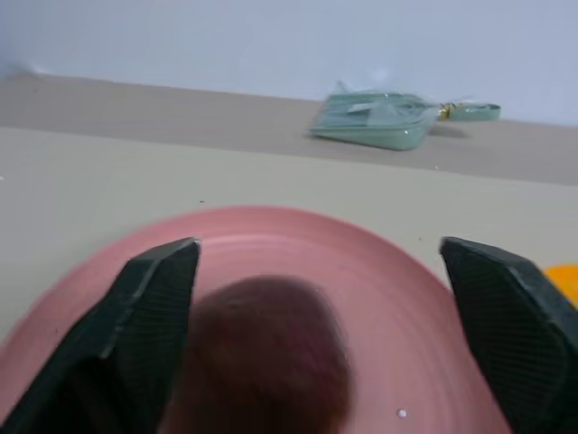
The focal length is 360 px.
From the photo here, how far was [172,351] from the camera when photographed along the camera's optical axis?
0.254 ft

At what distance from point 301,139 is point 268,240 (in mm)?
191

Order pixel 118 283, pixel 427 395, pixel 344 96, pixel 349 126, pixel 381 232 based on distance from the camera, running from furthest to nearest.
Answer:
pixel 344 96, pixel 349 126, pixel 381 232, pixel 427 395, pixel 118 283

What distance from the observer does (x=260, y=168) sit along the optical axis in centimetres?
31.6

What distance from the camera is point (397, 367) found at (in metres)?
0.15

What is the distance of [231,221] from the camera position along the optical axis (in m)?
0.22

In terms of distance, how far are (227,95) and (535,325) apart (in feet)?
1.57

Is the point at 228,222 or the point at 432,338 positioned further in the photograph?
the point at 228,222

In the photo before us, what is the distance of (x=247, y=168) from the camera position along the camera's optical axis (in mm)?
314

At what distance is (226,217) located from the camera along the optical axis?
0.22 meters

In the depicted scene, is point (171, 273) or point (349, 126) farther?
point (349, 126)

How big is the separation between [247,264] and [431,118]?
286mm

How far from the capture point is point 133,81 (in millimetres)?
483

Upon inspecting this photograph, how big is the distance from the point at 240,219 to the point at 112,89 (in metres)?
0.37

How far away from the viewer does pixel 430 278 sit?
0.18 metres

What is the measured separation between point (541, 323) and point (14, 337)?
0.571ft

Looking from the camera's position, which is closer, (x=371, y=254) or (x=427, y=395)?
(x=427, y=395)

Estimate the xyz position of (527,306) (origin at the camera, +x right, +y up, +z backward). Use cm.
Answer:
(4.4, -1.6, -6.4)

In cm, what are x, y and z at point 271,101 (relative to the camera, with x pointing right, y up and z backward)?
(-2.4, 15.4, -47.5)

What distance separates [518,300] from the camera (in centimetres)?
6.7

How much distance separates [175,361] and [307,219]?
0.15 meters

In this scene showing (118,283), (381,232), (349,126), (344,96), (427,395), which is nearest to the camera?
(118,283)

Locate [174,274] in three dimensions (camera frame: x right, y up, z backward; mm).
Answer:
(-26, -13, -81)
